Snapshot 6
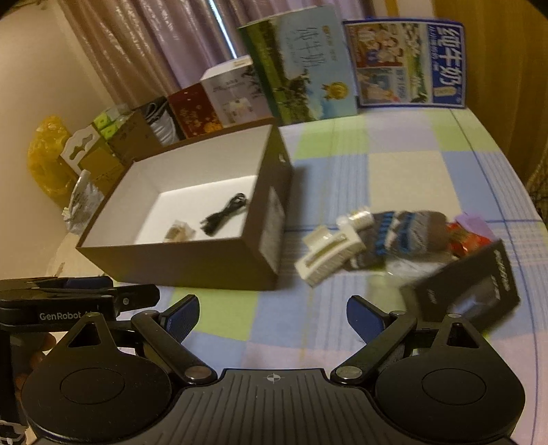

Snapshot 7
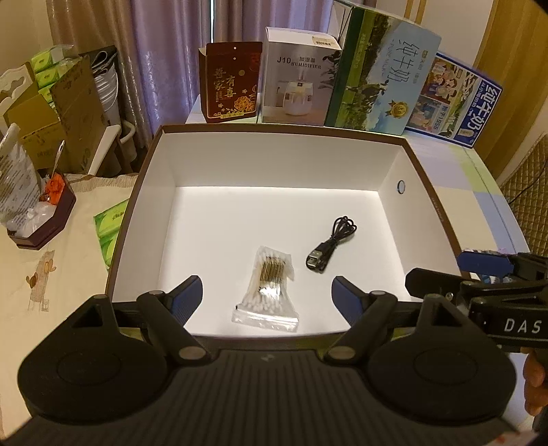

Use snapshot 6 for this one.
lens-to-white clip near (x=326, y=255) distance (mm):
295
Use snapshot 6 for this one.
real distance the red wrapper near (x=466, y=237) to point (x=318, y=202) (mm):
227
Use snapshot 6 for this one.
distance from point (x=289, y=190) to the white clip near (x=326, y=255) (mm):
165
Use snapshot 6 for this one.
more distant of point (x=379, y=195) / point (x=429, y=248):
point (x=379, y=195)
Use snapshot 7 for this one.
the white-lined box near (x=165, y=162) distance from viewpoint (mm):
312
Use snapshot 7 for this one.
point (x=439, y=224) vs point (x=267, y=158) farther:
point (x=267, y=158)
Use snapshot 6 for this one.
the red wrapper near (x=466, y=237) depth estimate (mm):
249
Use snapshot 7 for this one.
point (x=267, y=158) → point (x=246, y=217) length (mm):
85
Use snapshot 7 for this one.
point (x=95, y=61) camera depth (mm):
826
